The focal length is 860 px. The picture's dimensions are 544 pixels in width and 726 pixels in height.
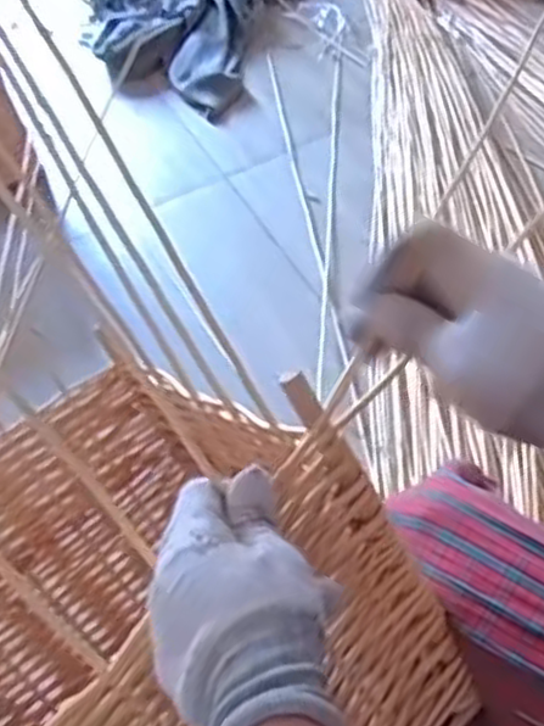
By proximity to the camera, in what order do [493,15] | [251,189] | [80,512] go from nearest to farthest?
[80,512] < [251,189] < [493,15]

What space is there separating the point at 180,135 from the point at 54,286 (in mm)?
433

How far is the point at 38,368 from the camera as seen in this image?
127.4 centimetres

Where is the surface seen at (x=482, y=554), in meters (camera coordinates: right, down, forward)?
(0.133, 0.121, 0.531)

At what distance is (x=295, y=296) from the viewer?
1296 mm

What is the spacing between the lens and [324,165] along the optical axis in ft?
4.707

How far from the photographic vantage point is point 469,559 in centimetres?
53.4

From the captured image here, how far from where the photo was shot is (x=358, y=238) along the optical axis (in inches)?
52.43

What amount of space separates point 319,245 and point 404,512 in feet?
2.665

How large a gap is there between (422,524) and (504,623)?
0.086 metres

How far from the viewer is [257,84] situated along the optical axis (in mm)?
1604

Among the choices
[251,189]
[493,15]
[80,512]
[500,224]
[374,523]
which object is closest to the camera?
[374,523]

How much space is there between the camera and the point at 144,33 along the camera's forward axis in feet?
5.448

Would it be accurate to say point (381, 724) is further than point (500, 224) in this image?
No

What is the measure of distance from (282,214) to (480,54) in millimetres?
519

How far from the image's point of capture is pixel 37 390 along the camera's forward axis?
1259mm

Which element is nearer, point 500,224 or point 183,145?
point 500,224

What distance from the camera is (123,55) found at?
1.637 m

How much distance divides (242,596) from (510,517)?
0.231 metres

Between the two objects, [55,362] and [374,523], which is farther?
[55,362]

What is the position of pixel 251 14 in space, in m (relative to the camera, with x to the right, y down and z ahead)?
(-0.036, -0.675, 1.700)

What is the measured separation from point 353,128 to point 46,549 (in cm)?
100.8

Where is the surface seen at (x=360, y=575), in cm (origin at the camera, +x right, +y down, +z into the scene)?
(5.2, 12.5, 50.1)
